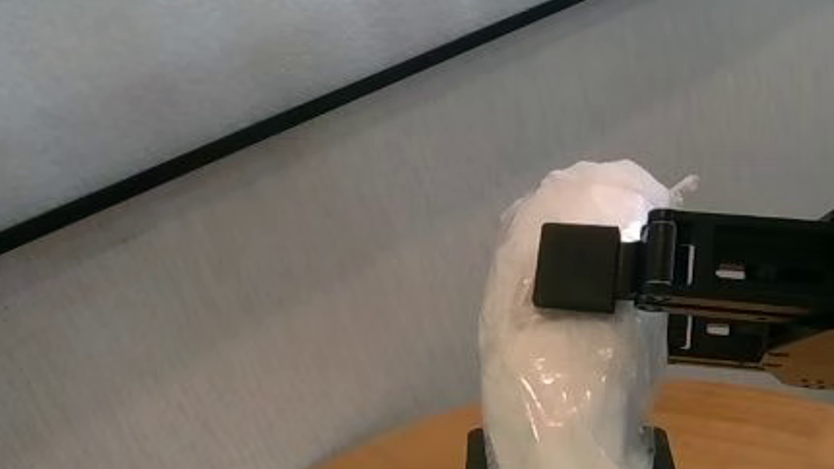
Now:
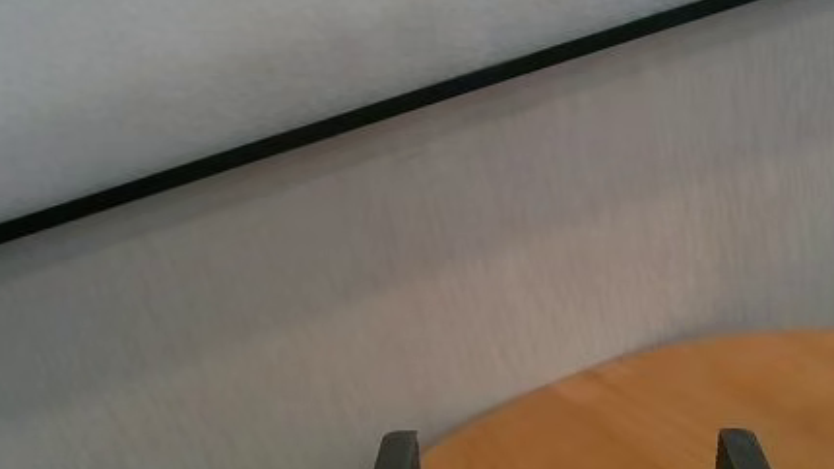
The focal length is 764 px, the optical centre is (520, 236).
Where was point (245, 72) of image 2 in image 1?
out of view
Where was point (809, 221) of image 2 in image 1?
[459, 297]
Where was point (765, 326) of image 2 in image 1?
[439, 407]
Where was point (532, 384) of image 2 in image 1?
out of view
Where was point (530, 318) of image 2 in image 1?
[181, 465]
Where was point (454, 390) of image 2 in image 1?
out of view
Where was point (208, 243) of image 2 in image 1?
out of view
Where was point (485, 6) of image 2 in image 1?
[52, 137]
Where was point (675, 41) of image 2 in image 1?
[286, 146]
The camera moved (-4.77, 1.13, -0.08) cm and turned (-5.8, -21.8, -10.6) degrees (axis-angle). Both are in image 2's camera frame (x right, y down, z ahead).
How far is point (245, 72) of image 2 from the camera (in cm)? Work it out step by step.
Same point in image 1: out of view, so can't triangulate
Estimated depth ≈ 43.8 cm
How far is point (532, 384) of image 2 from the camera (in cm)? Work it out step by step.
Same point in image 1: out of view, so can't triangulate
Estimated depth ≈ 58.4 cm
